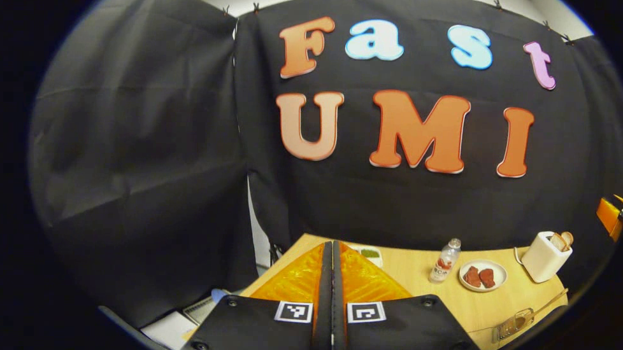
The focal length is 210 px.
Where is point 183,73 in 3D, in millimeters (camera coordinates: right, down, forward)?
(-575, -480, 653)

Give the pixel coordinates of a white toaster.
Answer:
(546,256)

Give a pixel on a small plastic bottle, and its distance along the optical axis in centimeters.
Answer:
(444, 261), 45.0 centimeters

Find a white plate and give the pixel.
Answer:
(483,275)

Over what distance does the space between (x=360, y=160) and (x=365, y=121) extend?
174 mm

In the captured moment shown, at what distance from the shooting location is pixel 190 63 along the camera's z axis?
0.68 metres

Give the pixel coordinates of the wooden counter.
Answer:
(481, 304)

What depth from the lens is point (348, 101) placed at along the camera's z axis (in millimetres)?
736

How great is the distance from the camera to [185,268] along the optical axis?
0.76 metres

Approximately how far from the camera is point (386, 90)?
0.65 meters

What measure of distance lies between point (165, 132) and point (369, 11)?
1022 mm

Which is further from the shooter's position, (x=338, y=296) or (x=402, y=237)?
(x=402, y=237)

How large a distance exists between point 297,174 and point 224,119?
494 millimetres

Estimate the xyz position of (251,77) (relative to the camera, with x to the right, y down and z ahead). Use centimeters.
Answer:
(-33.9, -58.3, 94.8)

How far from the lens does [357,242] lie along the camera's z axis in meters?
0.92

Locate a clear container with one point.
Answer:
(511,323)

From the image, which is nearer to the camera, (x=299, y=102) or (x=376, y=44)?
(x=376, y=44)

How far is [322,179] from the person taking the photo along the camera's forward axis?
0.90 metres

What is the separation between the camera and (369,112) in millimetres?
703

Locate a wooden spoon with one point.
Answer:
[543, 305]

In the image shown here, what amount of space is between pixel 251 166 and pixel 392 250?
0.87 metres

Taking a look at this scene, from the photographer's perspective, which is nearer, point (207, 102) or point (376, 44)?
point (376, 44)

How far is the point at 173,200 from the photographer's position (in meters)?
0.67
